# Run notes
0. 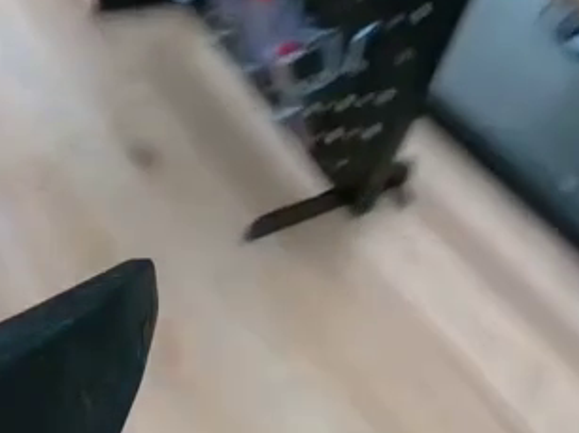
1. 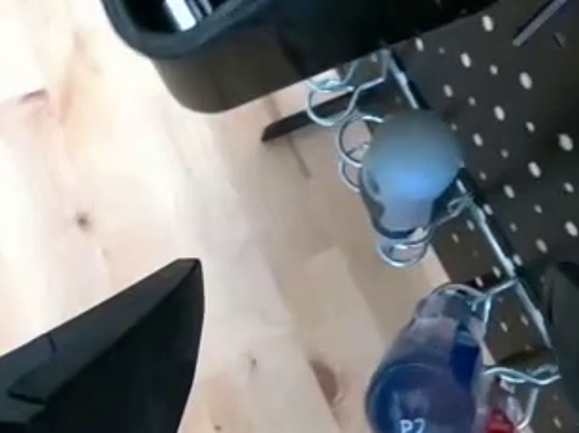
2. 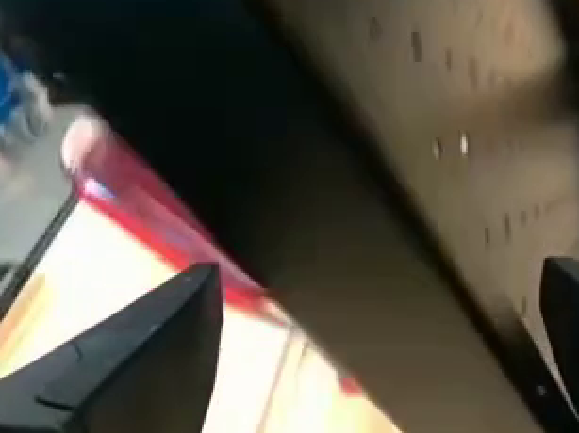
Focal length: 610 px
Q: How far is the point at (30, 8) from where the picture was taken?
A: I'd say 0.061 meters.
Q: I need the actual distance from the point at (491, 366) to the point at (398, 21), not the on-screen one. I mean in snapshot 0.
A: Around 0.205 meters, point to point.
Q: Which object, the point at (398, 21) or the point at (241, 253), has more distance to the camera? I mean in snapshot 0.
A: The point at (241, 253) is deeper.
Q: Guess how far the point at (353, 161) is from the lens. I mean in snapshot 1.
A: The depth is 0.384 meters.
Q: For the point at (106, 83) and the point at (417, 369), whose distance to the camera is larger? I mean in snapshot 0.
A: That would be the point at (106, 83).
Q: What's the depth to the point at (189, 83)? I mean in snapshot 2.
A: 0.064 meters or so.
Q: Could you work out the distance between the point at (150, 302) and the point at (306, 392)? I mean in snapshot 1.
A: Close to 0.281 meters.
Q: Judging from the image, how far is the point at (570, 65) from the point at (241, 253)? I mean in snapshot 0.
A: ~2.383 meters
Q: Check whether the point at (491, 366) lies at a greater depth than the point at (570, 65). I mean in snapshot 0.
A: no
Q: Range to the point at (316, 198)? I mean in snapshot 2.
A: I'd say 0.071 meters.
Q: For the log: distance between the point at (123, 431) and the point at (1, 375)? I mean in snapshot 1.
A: Around 0.017 meters, point to point.
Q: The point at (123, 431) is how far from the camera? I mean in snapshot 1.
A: Close to 0.076 meters.
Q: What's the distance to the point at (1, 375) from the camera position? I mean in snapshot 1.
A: Looks like 0.066 meters.
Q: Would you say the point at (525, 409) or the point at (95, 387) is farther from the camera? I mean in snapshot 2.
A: the point at (525, 409)
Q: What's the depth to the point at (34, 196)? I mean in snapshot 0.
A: About 0.365 meters.
